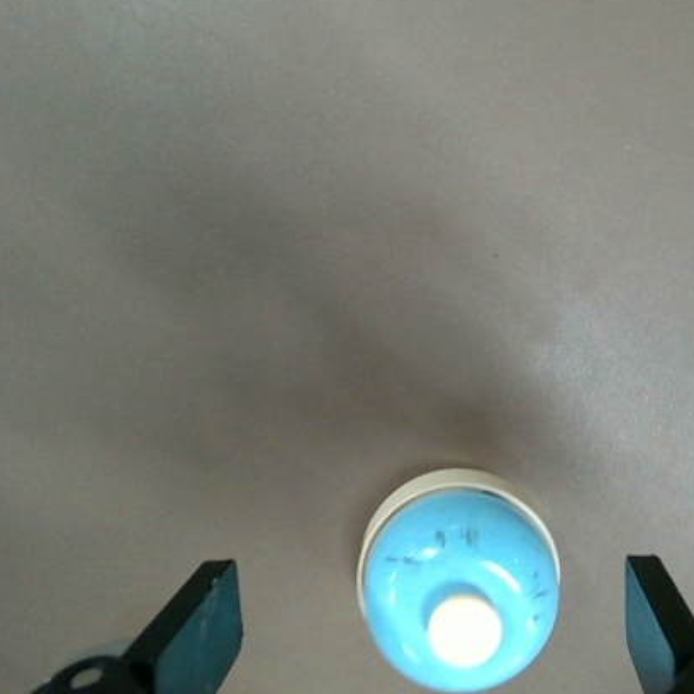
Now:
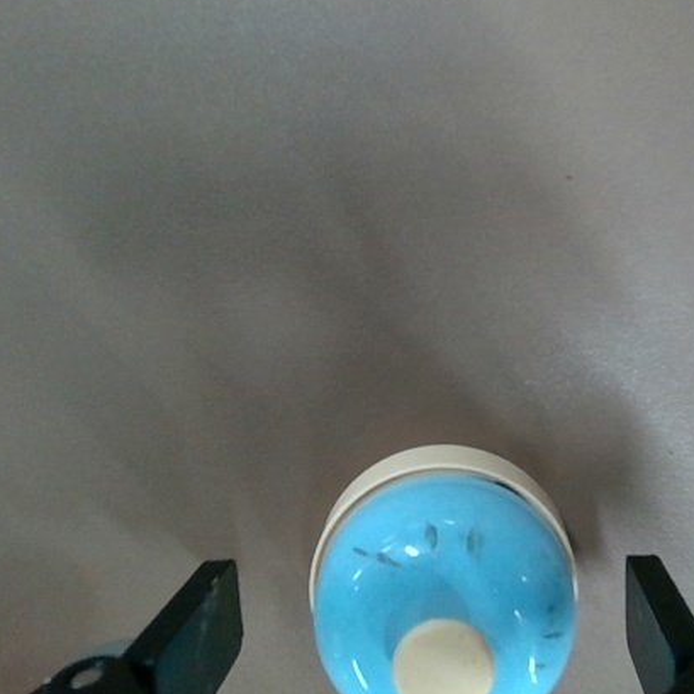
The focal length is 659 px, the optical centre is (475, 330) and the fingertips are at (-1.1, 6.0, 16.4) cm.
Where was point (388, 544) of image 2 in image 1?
[411, 550]
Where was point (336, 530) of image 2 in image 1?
[373, 544]
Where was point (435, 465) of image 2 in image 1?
[436, 487]
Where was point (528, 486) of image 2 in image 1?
[507, 489]
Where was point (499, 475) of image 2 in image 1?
[484, 486]
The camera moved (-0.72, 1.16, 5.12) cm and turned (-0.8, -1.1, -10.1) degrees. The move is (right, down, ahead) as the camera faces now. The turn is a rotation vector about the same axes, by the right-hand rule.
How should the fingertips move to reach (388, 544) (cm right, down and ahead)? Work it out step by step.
In image 1: (411, 550)
Lens distortion: small
Without the rotation = (411, 550) rotated by (0.8, 1.1, 10.1) degrees = (387, 526)
Disparity in y = 526 - 544 = -18 px
Pixels from centre = 526 - 330 = 196 px
Depth = (focal length * move down - pixels from centre * move ahead) / disparity = (659 * 1.16 - 196 * 5.12) / (-18) = (764.44 - 1003.52) / (-18) = -239.08 / (-18) = 13.3 cm
Right of the camera = (x - centre x) * depth / focal length = (388 - 475) * 13.3 / 659 = -1.8 cm
Down from the camera = (y - centre y) * depth / focal length = (544 - 330) * 13.3 / 659 = 4.3 cm
From the fingertips = (right, down, depth) - fingertips = (-1.8, 4.3, 13.3) - (-1.1, 6.0, 16.4) = (-0.7, -1.7, -3.1) cm
Would closing now pinch that exact spot? no
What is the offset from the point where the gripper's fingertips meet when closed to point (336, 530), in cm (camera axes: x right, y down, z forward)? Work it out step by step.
In image 1: (373, 544)
Lens distortion: small, but the point shifts too little to triangulate reliably
Depth ≈ 14.7 cm
Right of the camera = (x - centre x) * depth / focal length = (336 - 475) * 14.7 / 659 = -3.1 cm
Down from the camera = (y - centre y) * depth / focal length = (530 - 330) * 14.7 / 659 = 4.5 cm
From the fingertips = (right, down, depth) - fingertips = (-3.1, 4.5, 14.7) - (-1.1, 6.0, 16.4) = (-2.0, -1.5, -1.7) cm
Would closing now pinch that exact spot? maybe
